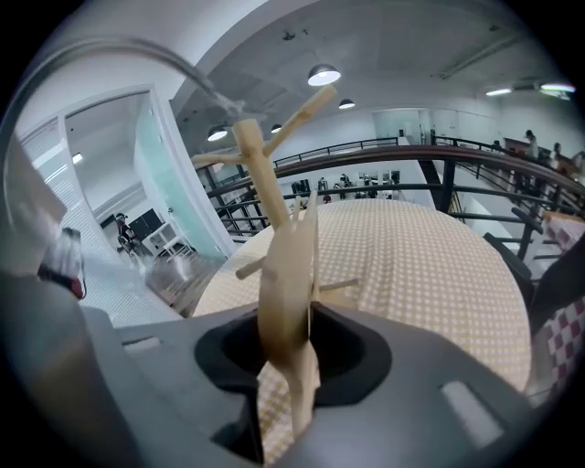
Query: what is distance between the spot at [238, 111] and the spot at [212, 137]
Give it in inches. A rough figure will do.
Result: I get 69 in.
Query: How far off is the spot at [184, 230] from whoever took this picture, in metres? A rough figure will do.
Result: About 1.92 m.
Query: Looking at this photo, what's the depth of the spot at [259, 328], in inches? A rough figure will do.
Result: Approximately 3 in.
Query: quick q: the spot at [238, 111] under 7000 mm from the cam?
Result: yes
